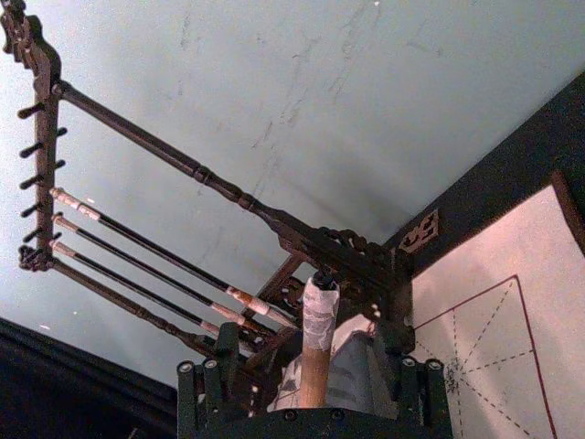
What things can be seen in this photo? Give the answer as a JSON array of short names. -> ["dark carved wooden rack with pegs", "three dark rods with pale wrapped ends", "wooden rod with a white wrapped section", "black gripper", "white sheet with a red square and dashed lines", "pale blue-grey surface"]
How much further from the lens than the point at x=561, y=267 is the point at x=509, y=191 in cm? No need to be exact. Tell me briefly. -> 7 centimetres farther.
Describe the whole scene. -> A dark, carved wooden rack with pegs runs across the view at a slant, with three dark rods with pale wrapped ends along it. A black gripper is at the bottom, with a wooden rod wrapped in white near its middle. To the right is a white sheet marked with a red square and dashed lines, and a pale blue-grey surface fills the background.
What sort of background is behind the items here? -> A plain, pale blue-grey surface with scuff marks
Where along the depth axis is the handle at x=315, y=328, counting from the camera in cm? No need to be exact. Tell me briefly. -> Close to 15 centimetres.
Estimate how far from the lens the point at x=303, y=75 is. Answer in cm. No need to be exact. Answer in a sentence. -> I'd say 32 centimetres.
Under 30 centimetres from the camera, the point at x=493, y=311? -> yes
